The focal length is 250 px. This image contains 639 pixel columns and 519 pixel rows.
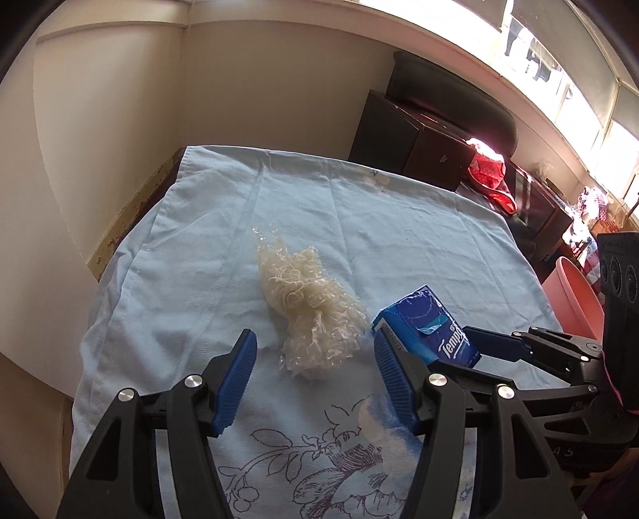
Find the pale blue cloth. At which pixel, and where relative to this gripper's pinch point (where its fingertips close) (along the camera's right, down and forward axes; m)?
(200, 248), offset (-0.097, -0.054, 0.056)

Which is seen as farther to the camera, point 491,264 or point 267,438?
point 491,264

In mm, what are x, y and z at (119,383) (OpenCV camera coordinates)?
(-113, 64, 96)

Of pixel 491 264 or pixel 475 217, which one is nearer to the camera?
pixel 491 264

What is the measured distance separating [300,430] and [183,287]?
0.12 m

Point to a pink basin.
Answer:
(575, 296)

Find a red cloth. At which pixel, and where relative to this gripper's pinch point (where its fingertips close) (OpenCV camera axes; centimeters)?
(487, 168), offset (72.1, -47.1, 66.2)

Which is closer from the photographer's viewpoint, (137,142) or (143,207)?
(137,142)

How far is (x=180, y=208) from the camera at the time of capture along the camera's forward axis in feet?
0.66

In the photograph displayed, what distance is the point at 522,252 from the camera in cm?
74.2

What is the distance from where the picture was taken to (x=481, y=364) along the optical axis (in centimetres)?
16.9

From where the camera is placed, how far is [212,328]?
14.5 centimetres

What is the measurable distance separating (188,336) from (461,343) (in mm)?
182

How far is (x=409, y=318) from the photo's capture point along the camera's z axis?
154mm

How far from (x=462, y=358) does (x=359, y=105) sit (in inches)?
50.13

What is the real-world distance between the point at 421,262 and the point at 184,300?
21.8 cm

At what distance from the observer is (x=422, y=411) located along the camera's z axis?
0.218 feet

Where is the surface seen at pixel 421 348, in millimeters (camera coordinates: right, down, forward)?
(66, 48, 140)

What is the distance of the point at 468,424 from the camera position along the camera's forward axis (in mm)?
62

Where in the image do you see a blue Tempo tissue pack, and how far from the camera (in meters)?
[427, 319], 0.155 meters

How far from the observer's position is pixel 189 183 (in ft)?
0.71

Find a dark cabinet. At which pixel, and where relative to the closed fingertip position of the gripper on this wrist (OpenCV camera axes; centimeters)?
[403,140], offset (24.2, -40.1, 45.9)
